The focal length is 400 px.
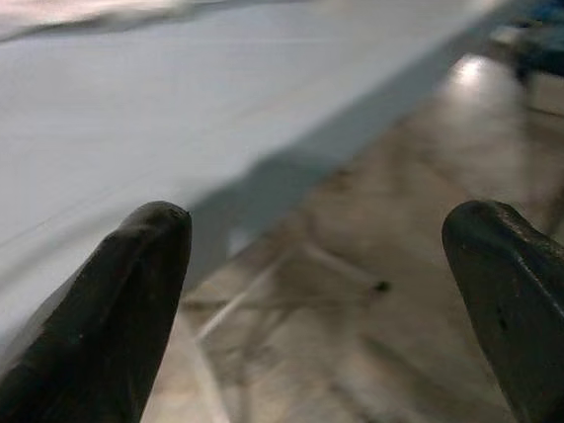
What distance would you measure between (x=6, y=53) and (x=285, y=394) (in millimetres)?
761

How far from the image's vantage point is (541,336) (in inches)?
2.54

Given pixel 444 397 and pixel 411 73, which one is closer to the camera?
pixel 411 73

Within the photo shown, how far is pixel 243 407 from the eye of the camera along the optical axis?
818 mm

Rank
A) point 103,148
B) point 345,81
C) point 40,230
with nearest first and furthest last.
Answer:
point 40,230, point 103,148, point 345,81

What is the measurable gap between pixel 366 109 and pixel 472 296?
0.16 metres

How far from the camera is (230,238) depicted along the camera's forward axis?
18.0 centimetres

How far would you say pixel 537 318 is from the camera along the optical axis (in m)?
0.07

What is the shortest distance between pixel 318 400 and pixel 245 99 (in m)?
0.76

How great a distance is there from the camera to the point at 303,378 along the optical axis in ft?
2.79

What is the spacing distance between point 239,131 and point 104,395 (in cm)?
14.8

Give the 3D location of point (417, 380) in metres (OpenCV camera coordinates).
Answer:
(0.282, 0.350, 0.840)

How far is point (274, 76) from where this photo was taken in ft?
0.78

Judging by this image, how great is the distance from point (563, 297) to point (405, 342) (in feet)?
2.96

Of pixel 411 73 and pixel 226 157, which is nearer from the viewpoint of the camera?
pixel 226 157

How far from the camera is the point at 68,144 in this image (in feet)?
0.62

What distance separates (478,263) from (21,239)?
152 millimetres

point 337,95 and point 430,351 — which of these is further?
point 430,351

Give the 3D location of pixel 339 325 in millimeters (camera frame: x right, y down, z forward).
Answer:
(130, 258, 918)

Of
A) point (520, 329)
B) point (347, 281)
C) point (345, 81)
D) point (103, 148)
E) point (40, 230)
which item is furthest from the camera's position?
point (347, 281)

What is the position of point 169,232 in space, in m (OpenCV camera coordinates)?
(-0.024, 0.005, 0.088)

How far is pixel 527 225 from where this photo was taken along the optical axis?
8.1 cm

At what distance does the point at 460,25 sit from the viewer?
0.29 m
